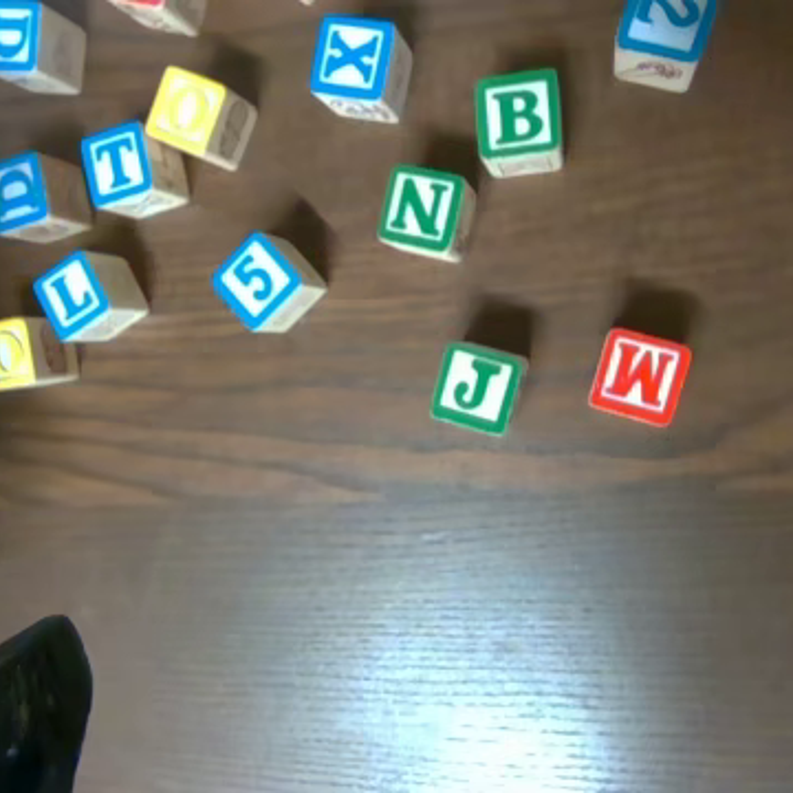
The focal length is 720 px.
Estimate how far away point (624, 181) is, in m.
0.28
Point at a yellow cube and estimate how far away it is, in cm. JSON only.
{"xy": [201, 122], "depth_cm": 29.1}
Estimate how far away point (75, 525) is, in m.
0.35
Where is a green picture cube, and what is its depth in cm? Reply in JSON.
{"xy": [518, 98], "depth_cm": 26.2}
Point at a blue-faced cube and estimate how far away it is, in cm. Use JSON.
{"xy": [362, 64], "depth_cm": 27.4}
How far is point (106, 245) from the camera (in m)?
0.34
